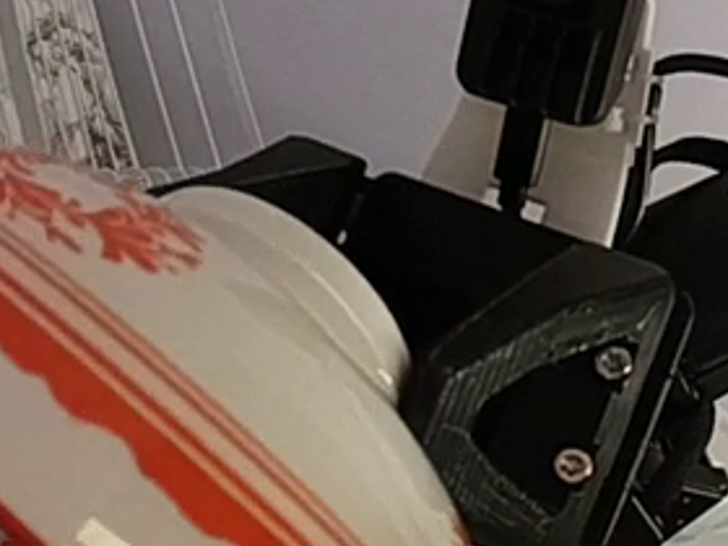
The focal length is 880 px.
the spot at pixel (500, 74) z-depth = 7.4 in
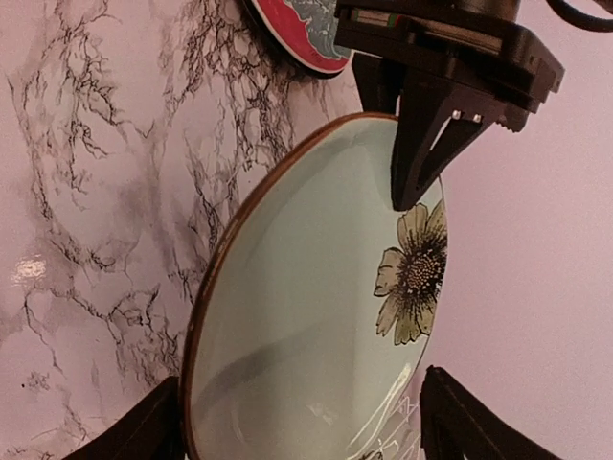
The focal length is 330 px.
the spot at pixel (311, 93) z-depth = 15.6 in
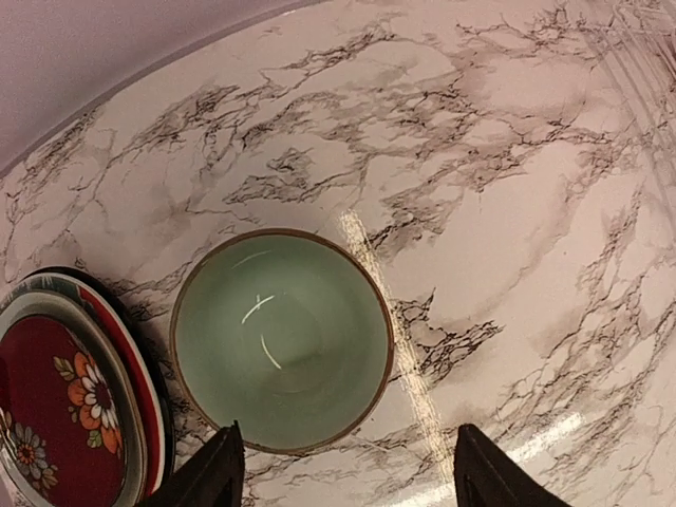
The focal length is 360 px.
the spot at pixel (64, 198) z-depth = 10.1 in
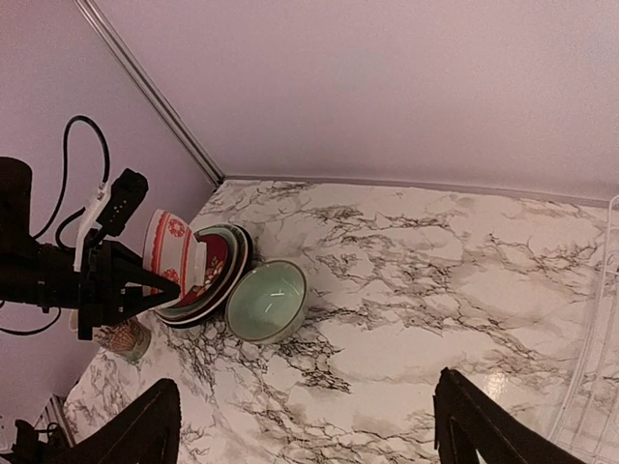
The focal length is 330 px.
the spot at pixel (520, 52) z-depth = 10.8 in
